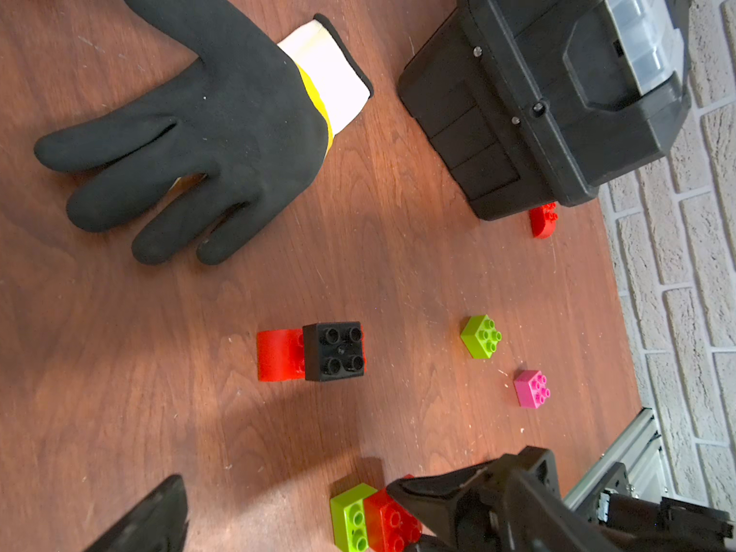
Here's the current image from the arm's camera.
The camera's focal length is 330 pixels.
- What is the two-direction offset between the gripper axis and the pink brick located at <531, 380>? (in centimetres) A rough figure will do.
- right: 22 cm, then down: 17 cm
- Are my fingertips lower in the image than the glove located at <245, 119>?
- yes
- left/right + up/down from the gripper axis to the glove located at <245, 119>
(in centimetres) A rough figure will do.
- left: 7 cm, then up: 9 cm
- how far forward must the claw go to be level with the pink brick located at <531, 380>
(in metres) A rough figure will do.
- about 0.24 m
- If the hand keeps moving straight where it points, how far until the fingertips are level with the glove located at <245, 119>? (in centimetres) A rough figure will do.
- about 19 cm
